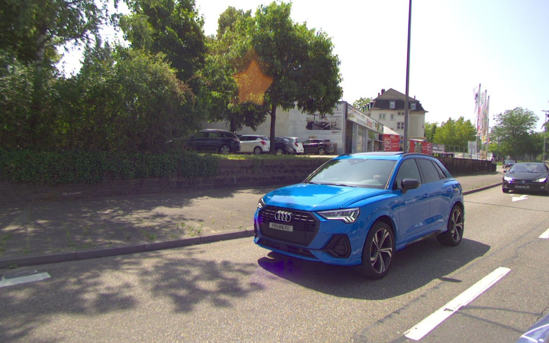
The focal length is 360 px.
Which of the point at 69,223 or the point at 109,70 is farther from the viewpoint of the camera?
the point at 109,70

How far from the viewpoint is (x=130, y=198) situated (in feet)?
34.2

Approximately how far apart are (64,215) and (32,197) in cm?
255

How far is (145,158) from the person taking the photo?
11421 mm

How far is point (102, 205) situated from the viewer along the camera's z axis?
29.7 ft

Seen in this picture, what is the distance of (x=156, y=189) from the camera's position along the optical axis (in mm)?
11750

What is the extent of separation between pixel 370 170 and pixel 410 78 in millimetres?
10681

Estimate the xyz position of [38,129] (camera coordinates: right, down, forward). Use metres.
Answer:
(-6.46, -1.10, 9.34)

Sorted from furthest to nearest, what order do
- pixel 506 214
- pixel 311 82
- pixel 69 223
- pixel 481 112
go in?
pixel 481 112 → pixel 311 82 → pixel 506 214 → pixel 69 223

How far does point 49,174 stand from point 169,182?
369 centimetres

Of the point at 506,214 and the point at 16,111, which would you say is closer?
the point at 16,111

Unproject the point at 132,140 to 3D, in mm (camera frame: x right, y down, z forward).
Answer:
(-4762, -1008, 11704)

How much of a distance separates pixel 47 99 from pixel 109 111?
6.05ft

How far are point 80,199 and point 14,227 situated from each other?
3458 mm

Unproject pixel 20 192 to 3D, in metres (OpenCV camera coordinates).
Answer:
(-6.76, 0.54, 9.07)

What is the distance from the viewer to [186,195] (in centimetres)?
1152

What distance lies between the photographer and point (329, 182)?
5558 mm

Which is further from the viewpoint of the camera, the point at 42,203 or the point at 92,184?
the point at 92,184

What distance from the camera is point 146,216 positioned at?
25.4ft

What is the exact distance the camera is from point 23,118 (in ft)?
30.2

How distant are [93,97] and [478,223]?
1057 cm

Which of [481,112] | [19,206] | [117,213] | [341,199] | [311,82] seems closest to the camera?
[341,199]

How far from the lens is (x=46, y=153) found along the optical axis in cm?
952
